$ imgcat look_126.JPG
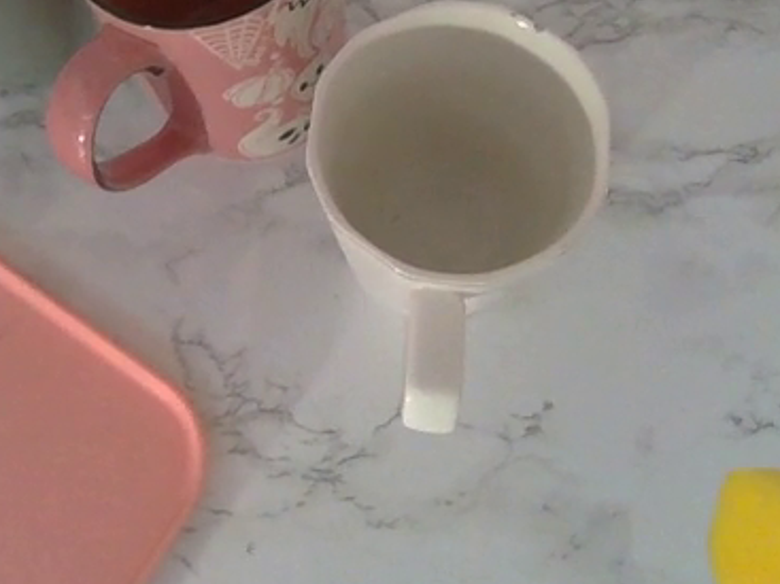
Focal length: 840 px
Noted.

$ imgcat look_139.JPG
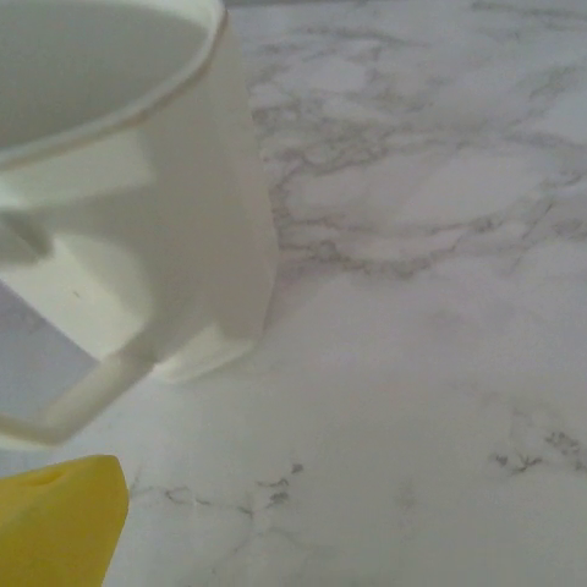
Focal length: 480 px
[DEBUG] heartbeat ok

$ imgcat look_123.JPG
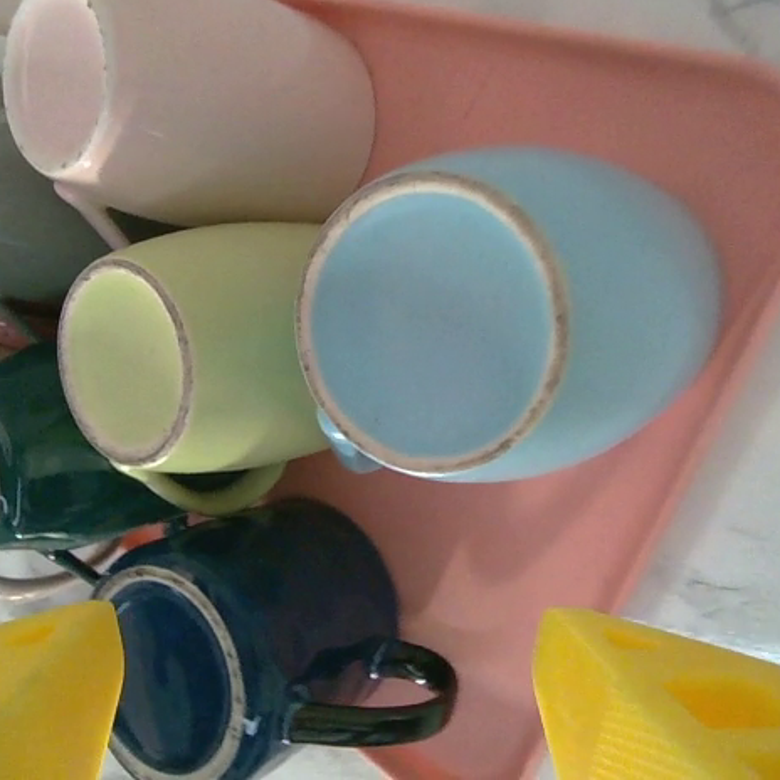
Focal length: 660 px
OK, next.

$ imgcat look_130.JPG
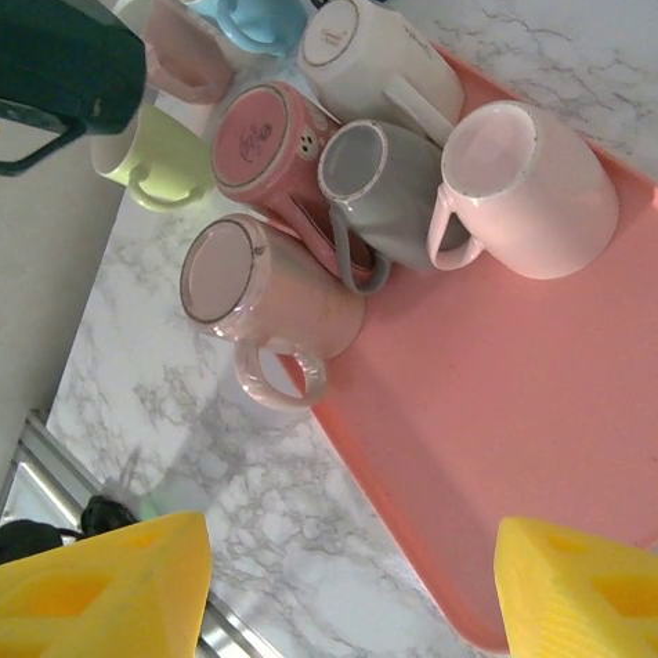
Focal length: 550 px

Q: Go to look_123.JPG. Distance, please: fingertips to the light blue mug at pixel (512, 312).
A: about 6.1 centimetres
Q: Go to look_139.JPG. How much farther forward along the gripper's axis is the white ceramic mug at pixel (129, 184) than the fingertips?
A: about 2.5 centimetres
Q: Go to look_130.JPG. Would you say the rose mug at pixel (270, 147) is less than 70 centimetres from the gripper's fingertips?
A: yes
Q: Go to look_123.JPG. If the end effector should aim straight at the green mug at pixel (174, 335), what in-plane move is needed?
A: left: 3.9 centimetres, up: 1.3 centimetres
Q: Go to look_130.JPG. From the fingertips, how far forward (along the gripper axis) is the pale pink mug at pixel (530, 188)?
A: about 19.9 centimetres
